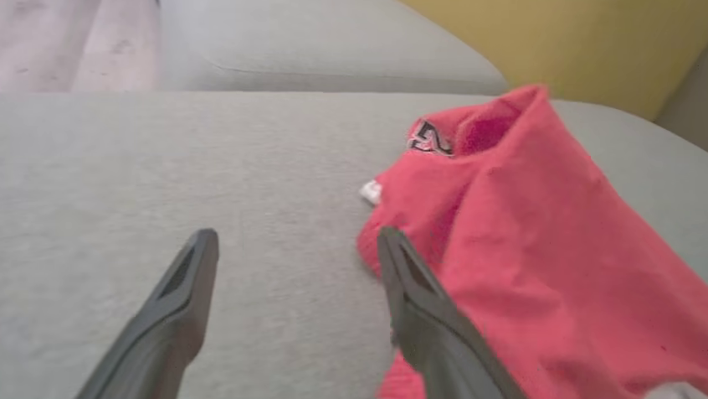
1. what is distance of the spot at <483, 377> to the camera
Estimated at 2.7in.
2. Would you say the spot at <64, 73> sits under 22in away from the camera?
no
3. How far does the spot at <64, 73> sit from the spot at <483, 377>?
Best guess: 55.8in.
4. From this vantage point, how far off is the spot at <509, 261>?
It's 7.0in away.
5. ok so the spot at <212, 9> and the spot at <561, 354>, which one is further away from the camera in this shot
I'd go with the spot at <212, 9>.
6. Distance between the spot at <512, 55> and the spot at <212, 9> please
roughly 21.8in
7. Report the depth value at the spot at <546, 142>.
Its depth is about 7.7in.
